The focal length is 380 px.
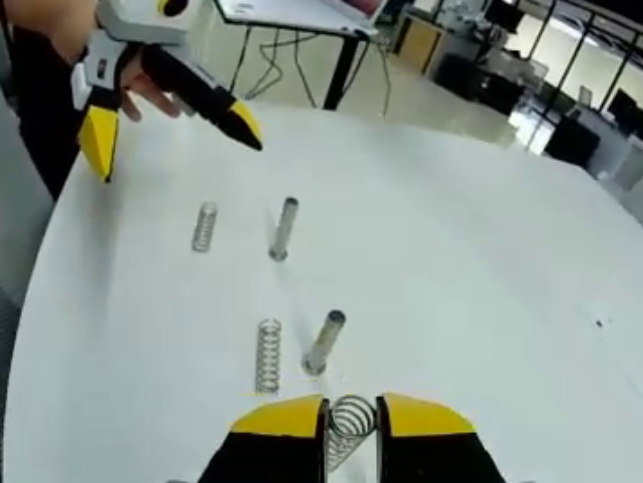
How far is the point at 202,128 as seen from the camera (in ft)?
1.569

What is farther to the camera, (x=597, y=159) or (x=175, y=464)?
(x=597, y=159)

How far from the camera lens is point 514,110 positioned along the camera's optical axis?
4.305 meters

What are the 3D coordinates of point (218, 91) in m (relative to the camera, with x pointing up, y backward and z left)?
(0.129, -0.304, 0.090)

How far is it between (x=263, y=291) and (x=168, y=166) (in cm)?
19.7

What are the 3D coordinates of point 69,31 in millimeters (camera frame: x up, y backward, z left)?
(170, -228, 210)

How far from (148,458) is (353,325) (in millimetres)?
184

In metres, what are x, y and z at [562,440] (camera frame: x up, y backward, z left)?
(-0.172, -0.246, -0.203)

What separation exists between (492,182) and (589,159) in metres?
3.964

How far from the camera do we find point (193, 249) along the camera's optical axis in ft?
1.027

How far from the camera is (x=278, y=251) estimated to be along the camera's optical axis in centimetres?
32.8

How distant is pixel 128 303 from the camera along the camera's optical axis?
0.251m

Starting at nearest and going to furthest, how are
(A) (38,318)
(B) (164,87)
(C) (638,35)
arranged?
(A) (38,318)
(B) (164,87)
(C) (638,35)

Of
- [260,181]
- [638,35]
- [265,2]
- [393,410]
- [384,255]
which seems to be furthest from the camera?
[638,35]

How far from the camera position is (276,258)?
13.07 inches

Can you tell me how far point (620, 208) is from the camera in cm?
82.8

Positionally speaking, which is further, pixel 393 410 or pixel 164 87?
pixel 164 87

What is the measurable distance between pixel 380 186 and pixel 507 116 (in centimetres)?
474.1

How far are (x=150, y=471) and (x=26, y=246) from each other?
0.217m

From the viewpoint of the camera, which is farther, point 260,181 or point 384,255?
point 260,181

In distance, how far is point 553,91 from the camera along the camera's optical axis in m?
4.434

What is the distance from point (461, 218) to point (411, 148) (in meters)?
0.192

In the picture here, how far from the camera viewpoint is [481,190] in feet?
1.891
